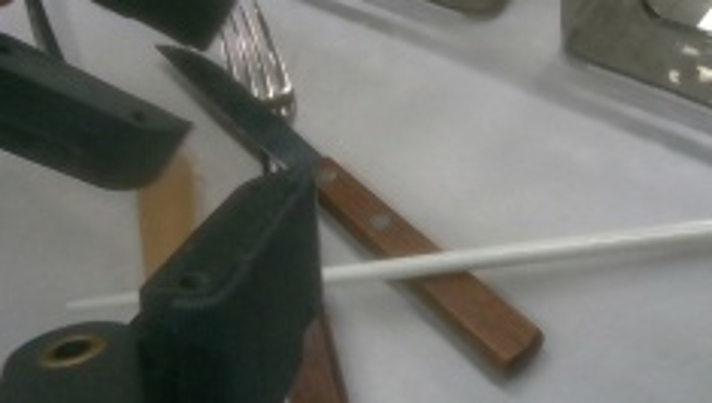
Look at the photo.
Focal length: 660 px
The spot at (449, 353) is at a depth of 7.4 in.
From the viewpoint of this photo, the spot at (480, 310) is 7.2 in away.
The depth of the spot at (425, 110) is 9.7 in.
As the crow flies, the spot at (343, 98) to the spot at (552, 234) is 4.0 in.
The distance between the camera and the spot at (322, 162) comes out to 9.0 in.
